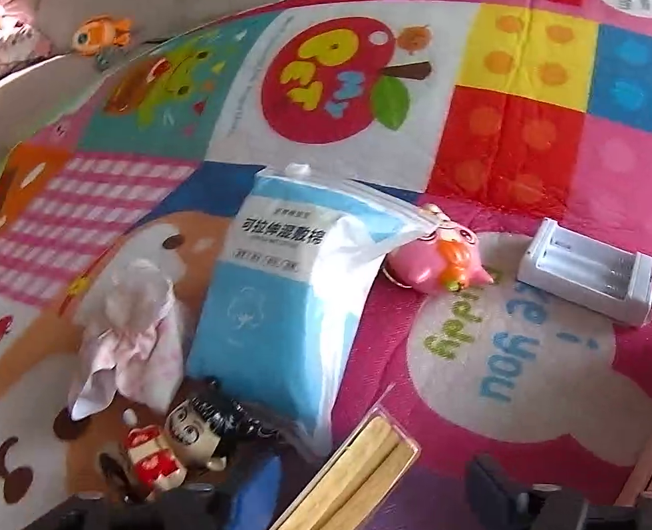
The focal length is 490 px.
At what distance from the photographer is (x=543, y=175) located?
31.1 cm

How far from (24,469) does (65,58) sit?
1539mm

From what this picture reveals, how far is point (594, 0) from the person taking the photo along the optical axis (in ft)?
1.098

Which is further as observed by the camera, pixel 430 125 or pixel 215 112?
pixel 215 112

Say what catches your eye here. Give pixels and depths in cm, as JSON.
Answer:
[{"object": "bright cartoon play mat", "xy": [531, 116], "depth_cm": 32.0}, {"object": "beige sofa", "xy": [52, 16], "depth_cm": 143.3}]

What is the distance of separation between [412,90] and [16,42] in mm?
1761

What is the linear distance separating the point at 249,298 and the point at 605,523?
0.518 ft

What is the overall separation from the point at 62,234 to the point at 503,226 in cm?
34.9

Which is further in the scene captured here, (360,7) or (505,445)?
(360,7)

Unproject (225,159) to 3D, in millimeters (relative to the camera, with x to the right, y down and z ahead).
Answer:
(-84, -90, 406)

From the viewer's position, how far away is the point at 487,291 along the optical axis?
0.254m

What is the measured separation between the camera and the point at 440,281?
233 mm

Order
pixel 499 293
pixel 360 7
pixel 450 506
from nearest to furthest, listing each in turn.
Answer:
pixel 450 506 → pixel 499 293 → pixel 360 7

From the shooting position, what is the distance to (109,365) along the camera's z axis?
0.649 feet

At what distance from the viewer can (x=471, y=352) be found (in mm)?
224

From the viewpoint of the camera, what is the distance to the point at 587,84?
309mm

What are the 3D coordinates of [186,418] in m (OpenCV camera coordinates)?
(-0.055, 0.057, 0.179)

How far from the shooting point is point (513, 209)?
312 mm
